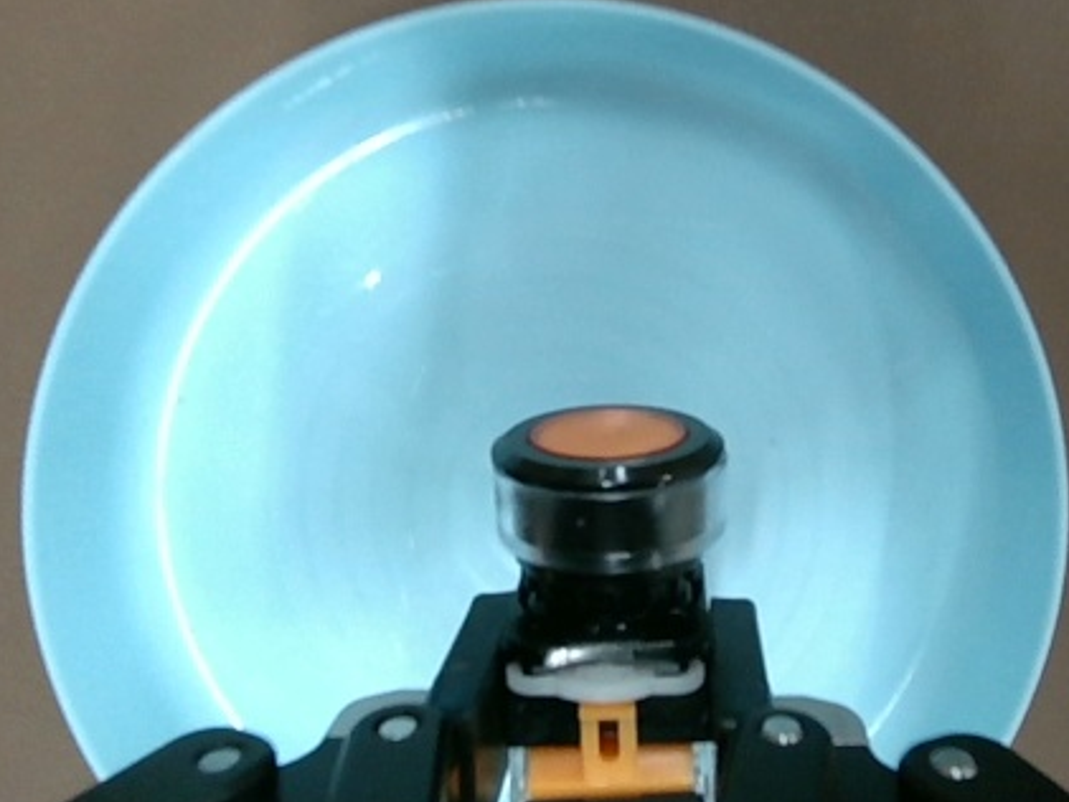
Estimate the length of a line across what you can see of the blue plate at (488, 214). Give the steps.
Actual size ≈ 17.7 cm
Edges: (38, 391), (1046, 371)
Apparent size = sqrt((1046 - 38)^2 + (391 - 371)^2) = 1008 px
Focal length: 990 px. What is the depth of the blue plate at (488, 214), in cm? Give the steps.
Distance = focal length * actual size / apparent size = 990 * 17.7 / 1008 = 17.4 cm
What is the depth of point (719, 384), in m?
0.19
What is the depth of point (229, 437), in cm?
18.4
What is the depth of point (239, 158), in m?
0.17
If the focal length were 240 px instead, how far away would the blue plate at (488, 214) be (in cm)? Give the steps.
Distance = focal length * actual size / apparent size = 240 * 17.7 / 1008 = 4.2 cm
